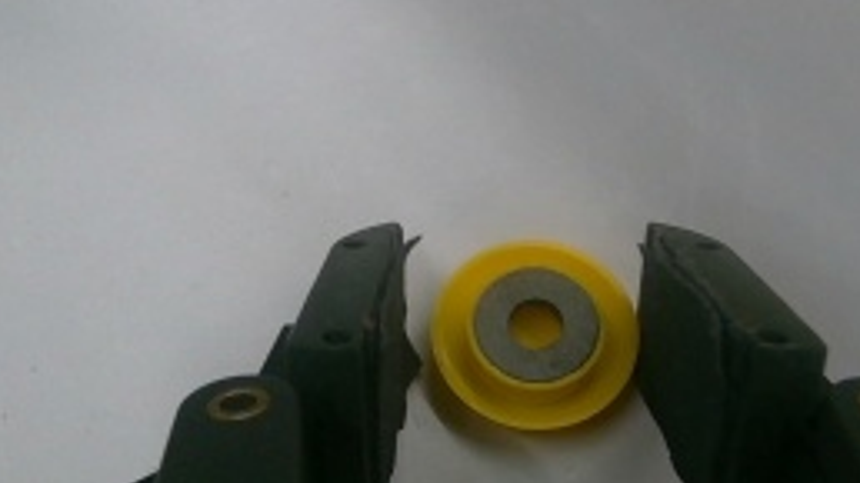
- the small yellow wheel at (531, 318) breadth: 2.7 cm
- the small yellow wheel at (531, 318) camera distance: 10.5 cm
